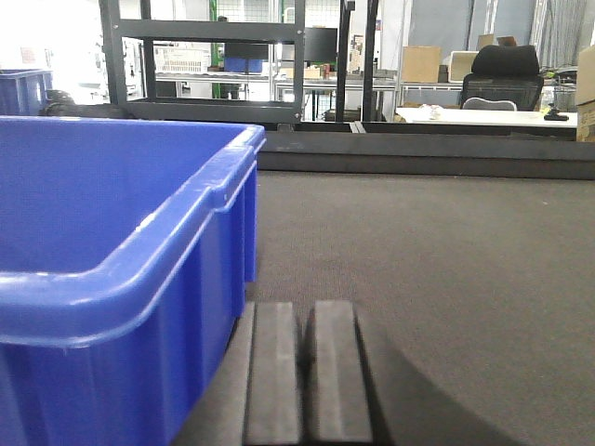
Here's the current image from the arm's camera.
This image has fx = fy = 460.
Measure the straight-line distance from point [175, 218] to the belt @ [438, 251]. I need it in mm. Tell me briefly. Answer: About 468 mm apart.
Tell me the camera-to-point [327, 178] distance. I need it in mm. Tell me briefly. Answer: Maybe 951 mm.
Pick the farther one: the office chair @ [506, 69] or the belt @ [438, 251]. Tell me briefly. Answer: The office chair is more distant.
